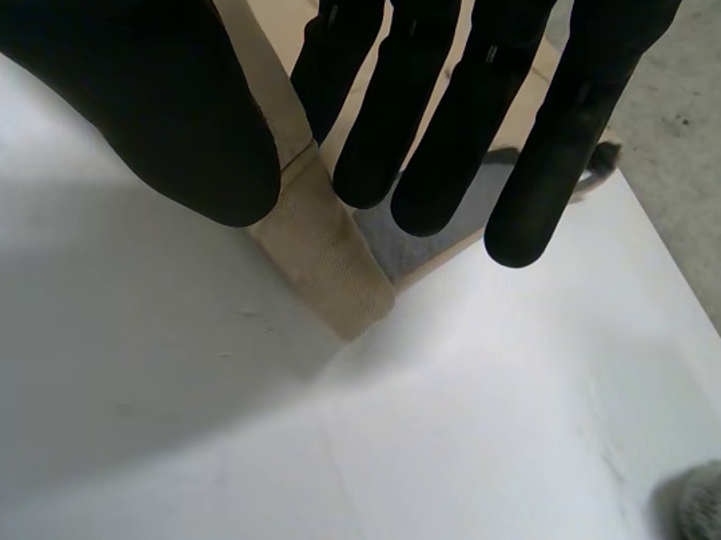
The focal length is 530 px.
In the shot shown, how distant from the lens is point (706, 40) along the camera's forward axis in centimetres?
52.3

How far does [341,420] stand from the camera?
0.15m

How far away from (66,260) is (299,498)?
81 millimetres

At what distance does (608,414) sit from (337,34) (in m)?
0.23

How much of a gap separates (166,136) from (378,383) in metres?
0.12

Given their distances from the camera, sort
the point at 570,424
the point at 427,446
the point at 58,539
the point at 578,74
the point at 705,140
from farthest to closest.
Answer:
1. the point at 705,140
2. the point at 570,424
3. the point at 427,446
4. the point at 578,74
5. the point at 58,539

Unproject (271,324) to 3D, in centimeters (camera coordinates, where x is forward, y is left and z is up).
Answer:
(15.3, 2.6, -1.6)

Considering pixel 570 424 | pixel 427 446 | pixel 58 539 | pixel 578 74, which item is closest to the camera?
pixel 58 539

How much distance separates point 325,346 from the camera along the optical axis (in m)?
0.16

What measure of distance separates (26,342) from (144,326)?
2.6 cm

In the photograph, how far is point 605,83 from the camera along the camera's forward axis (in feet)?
0.39

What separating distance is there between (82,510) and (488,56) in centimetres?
13.4

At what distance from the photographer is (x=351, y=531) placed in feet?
0.46

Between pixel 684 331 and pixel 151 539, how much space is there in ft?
1.54

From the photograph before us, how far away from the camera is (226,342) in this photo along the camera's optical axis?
0.460ft

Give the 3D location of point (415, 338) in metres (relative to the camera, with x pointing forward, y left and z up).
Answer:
(0.195, -0.020, -0.025)

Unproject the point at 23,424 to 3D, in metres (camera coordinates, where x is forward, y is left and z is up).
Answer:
(0.102, 0.065, -0.030)

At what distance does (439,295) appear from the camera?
0.22 metres

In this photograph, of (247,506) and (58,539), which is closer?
(58,539)

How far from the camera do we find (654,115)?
560mm

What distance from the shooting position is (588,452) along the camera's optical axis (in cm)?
24.1

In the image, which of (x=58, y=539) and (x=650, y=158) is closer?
(x=58, y=539)
